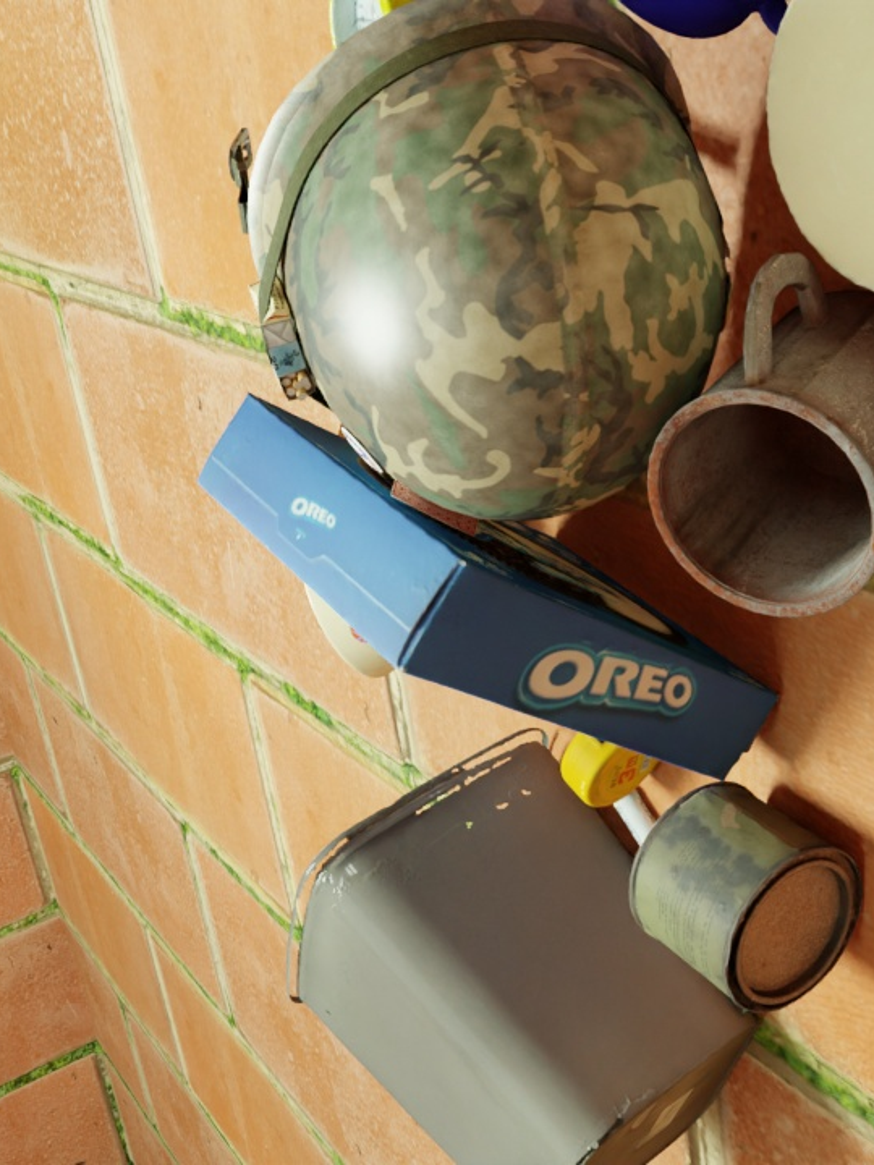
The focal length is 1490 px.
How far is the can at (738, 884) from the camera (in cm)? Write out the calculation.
Edge pixels: (616, 803), (841, 953)
Physical span across the line of sight ≈ 13.4 cm
Span in pixels = √((841 - 616)² + (953 - 803)²) = 270 px
Distance = focal length · physical span / span in pixels = 1490 · 13.4 / 270 = 73.9 cm
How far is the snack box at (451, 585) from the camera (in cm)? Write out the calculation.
Edge pixels: (198, 471), (755, 739)
Physical span across the line of sight ≈ 30.1 cm
Span in pixels = √((755 - 198)² + (739 - 471)²) = 618 px
Distance = focal length · physical span / span in pixels = 1490 · 30.1 / 618 = 72.6 cm
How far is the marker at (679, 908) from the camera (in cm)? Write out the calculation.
Edge pixels: (617, 800), (732, 999)
Physical span across the line of sight ≈ 13.2 cm
Span in pixels = √((732 - 617)² + (999 - 800)²) = 230 px
Distance = focal length · physical span / span in pixels = 1490 · 13.2 / 230 = 85.5 cm
